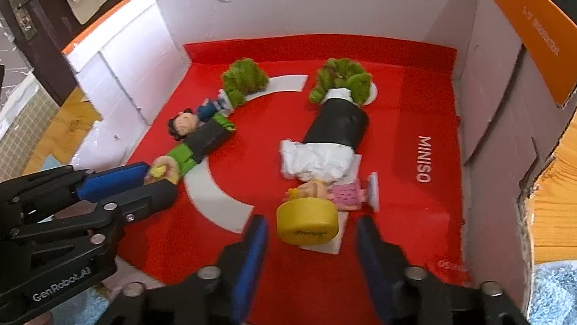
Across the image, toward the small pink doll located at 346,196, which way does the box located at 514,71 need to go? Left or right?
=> left
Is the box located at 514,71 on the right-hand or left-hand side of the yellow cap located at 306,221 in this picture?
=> right
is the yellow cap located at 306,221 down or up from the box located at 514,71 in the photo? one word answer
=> down
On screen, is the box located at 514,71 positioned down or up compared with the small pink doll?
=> up
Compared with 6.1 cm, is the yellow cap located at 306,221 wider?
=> No
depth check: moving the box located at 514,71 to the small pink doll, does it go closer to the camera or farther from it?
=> farther
